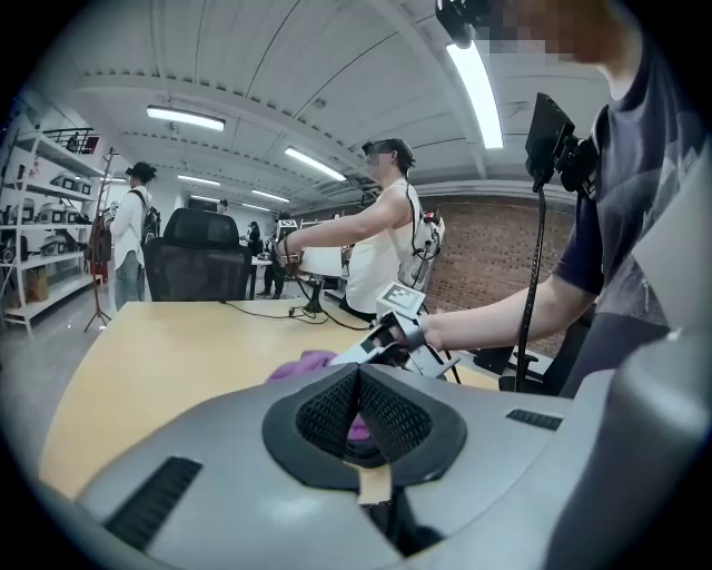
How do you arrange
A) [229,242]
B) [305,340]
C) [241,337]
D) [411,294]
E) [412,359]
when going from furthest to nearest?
[229,242]
[305,340]
[241,337]
[411,294]
[412,359]

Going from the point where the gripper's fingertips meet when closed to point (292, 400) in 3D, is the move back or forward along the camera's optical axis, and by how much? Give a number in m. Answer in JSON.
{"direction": "back", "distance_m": 0.046}

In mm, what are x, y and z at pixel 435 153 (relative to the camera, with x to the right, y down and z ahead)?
(1210, -2007, 2054)

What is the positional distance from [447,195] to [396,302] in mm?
3296

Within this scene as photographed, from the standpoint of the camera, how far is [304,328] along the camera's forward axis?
617 millimetres

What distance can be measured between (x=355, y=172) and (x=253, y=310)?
337.5 centimetres

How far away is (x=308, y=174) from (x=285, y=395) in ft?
15.131

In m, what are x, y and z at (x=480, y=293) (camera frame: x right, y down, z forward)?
(1.931, 0.149, 2.286)

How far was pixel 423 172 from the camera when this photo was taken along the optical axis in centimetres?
266.3

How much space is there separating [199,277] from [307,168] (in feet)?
12.325

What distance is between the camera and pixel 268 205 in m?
4.948

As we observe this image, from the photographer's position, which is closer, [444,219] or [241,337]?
[241,337]

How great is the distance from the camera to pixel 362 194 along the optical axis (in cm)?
368.8

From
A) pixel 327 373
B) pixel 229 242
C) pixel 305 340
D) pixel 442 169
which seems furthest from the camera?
pixel 442 169

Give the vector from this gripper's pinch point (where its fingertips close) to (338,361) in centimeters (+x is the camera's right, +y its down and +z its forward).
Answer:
(-3.1, 4.8, 9.8)

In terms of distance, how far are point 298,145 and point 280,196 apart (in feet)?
9.673

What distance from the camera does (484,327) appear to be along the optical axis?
226 millimetres

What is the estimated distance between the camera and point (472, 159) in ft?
6.234

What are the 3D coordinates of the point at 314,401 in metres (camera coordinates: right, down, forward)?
(-0.020, 0.055, 0.068)

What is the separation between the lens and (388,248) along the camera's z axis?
0.739 m

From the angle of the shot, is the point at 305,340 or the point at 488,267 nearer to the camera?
the point at 305,340

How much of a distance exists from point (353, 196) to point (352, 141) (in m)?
1.704

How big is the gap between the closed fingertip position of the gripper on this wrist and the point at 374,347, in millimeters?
111

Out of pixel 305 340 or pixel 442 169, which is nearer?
pixel 305 340

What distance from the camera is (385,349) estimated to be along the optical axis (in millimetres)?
216

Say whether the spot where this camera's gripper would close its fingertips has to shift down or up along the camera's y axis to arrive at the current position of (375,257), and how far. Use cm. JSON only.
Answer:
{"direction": "up", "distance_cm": 17.3}

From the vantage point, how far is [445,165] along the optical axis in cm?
227.6
